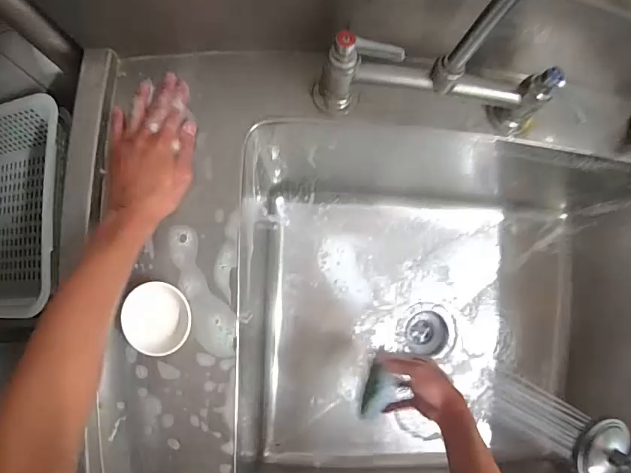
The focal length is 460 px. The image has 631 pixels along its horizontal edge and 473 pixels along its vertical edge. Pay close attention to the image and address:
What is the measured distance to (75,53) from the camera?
1.502ft

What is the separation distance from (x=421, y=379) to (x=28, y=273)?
62.0cm

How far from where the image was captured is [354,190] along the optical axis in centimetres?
86.7

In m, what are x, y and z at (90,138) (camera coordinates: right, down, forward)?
(-0.241, -0.112, 0.451)

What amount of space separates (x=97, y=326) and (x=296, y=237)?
0.535 metres

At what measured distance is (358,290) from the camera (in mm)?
840

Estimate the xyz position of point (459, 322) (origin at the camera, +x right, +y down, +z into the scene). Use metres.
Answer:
(0.279, 0.161, 0.853)

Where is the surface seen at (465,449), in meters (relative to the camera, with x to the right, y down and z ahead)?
(0.185, 0.251, 0.495)

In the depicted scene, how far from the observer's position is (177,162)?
45.7 cm

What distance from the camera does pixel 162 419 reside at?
1.469ft

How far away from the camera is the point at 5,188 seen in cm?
63.3

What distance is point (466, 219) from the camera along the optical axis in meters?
0.877

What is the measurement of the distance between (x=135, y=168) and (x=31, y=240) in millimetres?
342

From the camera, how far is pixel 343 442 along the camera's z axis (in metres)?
0.805

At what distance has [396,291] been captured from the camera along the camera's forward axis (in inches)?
33.10
